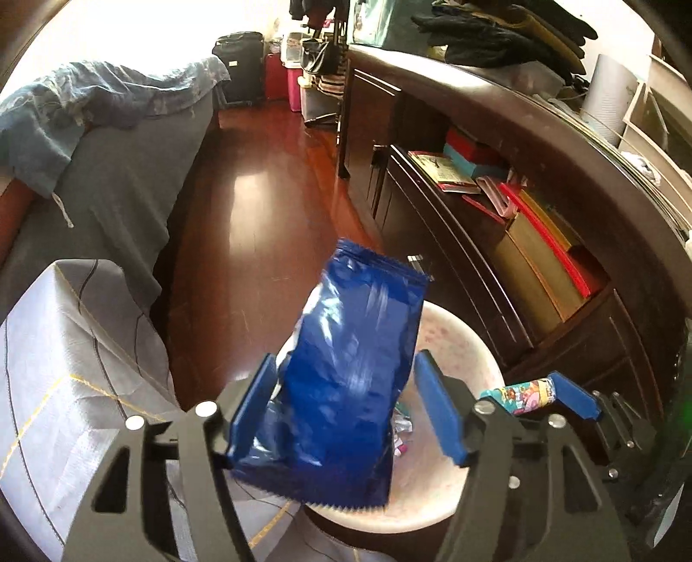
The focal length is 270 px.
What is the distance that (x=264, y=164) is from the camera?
1.210 m

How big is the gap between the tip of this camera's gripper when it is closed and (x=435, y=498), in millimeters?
182

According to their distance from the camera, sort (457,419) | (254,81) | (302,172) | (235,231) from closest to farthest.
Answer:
(457,419) < (235,231) < (302,172) < (254,81)

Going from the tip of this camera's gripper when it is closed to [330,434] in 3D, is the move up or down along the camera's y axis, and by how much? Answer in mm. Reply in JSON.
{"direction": "down", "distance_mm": 27}

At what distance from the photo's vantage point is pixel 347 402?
10.6 cm

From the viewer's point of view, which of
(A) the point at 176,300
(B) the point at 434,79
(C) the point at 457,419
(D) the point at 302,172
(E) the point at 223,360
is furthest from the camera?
(D) the point at 302,172

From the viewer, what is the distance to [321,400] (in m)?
0.107

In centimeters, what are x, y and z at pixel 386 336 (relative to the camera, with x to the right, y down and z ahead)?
(1.8, 2.3, 12.2)

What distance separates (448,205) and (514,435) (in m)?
0.501

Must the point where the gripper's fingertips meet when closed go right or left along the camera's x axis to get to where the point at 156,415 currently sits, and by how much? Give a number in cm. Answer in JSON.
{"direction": "left", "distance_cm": 19.7}

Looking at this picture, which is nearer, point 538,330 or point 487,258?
point 538,330

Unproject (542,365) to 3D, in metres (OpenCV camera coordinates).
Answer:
(0.279, 0.112, 0.292)

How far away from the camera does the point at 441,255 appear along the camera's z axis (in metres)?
0.522

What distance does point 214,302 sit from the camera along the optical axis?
720 millimetres

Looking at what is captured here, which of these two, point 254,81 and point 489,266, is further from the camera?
point 254,81

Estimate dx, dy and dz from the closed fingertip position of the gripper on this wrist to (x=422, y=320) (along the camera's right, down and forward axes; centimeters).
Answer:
(7.9, 0.1, 14.0)

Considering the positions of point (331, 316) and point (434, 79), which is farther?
point (434, 79)

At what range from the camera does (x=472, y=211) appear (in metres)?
0.494

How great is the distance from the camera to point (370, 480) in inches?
3.72

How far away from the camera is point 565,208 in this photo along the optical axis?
226mm

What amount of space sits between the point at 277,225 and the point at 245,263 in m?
0.206

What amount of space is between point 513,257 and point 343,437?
471mm

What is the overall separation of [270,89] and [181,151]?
1.627 meters

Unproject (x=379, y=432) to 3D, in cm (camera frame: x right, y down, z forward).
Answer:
(1.4, 6.2, 10.0)

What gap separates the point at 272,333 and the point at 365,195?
557mm

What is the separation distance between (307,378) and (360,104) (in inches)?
36.99

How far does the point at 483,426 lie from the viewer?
6.4 centimetres
